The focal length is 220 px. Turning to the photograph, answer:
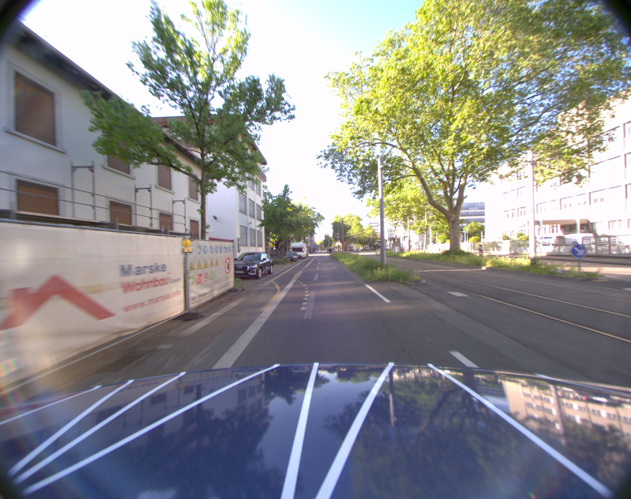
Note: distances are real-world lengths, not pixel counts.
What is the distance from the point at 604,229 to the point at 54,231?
207 feet

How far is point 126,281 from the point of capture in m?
3.74

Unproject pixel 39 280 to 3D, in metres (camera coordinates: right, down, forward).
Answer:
(-3.29, 0.34, 2.63)

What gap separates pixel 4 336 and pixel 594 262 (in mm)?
29976

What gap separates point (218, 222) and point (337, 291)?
1872cm

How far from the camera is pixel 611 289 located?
298 inches

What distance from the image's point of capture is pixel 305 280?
1194 centimetres

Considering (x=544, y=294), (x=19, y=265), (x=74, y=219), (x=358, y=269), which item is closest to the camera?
(x=19, y=265)

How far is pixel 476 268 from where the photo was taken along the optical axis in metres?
14.7

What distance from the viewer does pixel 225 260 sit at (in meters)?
7.94

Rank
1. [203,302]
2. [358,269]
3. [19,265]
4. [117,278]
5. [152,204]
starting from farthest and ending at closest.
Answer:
[358,269]
[152,204]
[203,302]
[117,278]
[19,265]

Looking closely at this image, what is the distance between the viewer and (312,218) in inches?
1797

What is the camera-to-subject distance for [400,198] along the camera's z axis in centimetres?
3215

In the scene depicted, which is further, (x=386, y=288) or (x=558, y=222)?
(x=558, y=222)

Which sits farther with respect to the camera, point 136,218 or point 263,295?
point 136,218

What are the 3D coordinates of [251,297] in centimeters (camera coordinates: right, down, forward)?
(-246, 169, 830)

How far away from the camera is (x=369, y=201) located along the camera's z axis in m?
45.0

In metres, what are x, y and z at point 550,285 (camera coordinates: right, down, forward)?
(9.07, 1.32, 8.61)

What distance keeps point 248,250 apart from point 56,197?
62.7 feet

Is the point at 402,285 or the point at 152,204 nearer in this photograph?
the point at 402,285

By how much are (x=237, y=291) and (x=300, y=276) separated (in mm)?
5187

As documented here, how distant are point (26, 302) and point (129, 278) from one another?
1310 millimetres

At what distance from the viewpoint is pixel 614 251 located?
23256mm
